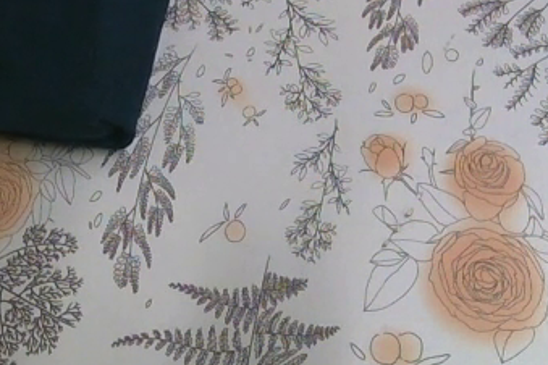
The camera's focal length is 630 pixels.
Operator: In a list sorted by increasing x-coordinate, would an object exactly at the image centre come after or before the navy cloth at [8, 16]?
Robot: after
Operator: Suppose the lens faces north horizontally: is the navy cloth at [8, 16] more to the west or east of the image centre?
Robot: west
Operator: Is 'go right' good advice for getting the gripper to the orange rose at [485, 272], judging by the camera view?
Robot: yes
